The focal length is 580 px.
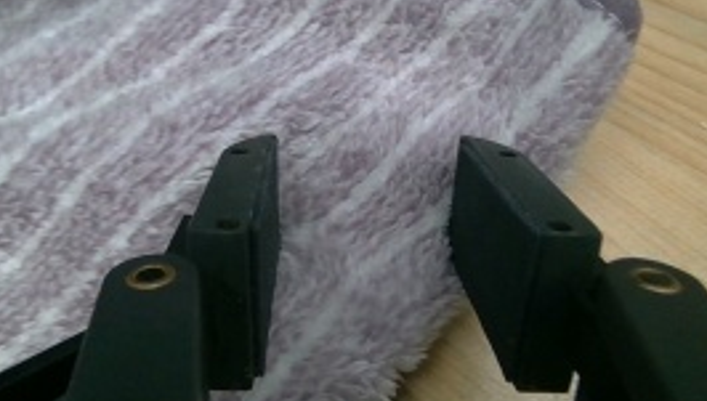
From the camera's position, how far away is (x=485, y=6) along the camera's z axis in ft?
0.420

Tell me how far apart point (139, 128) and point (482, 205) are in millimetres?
71

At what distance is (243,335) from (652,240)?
3.38 inches

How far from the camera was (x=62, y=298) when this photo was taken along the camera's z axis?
0.294 feet

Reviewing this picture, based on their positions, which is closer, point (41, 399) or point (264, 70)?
point (41, 399)

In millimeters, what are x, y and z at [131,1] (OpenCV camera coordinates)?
(-52, -47, 130)

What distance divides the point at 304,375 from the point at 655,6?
126mm

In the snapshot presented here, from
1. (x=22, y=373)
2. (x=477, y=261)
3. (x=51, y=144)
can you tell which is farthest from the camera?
(x=51, y=144)

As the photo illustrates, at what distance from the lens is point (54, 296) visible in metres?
0.090

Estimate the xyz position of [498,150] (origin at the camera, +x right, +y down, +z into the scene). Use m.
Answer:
(0.022, -0.008, 0.090)

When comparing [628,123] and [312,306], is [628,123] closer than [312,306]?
No

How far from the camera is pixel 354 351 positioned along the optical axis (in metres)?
0.091

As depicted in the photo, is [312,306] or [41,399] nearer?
[41,399]

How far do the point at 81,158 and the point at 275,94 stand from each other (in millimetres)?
41

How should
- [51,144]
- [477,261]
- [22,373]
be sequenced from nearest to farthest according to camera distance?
[22,373]
[477,261]
[51,144]

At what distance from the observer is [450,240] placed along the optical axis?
3.77 inches

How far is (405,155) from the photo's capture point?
0.104 m

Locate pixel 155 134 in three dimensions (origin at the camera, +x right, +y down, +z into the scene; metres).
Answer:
(-0.039, -0.013, 0.110)

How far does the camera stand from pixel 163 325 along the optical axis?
0.058 m

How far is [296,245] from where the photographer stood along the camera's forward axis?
9.4 centimetres

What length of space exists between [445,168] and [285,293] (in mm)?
34

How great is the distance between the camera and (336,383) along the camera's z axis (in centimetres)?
9.4

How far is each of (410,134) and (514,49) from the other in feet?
0.107
